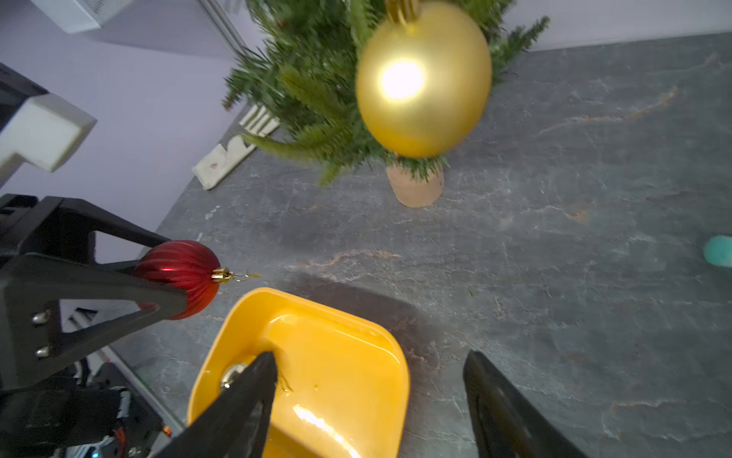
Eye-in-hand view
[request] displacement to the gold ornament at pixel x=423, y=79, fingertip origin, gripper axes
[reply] right by 20 millimetres, then up by 90 millimetres, then forward by 46 millimetres
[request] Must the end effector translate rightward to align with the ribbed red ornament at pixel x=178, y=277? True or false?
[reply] false
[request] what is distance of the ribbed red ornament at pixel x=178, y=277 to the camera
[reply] 175 millimetres
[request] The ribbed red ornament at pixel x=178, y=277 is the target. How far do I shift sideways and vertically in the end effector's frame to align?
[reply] left by 131 millimetres, then down by 22 millimetres
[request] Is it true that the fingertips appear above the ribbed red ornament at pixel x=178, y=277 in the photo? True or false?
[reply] false
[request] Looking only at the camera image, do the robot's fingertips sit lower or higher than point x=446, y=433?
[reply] higher
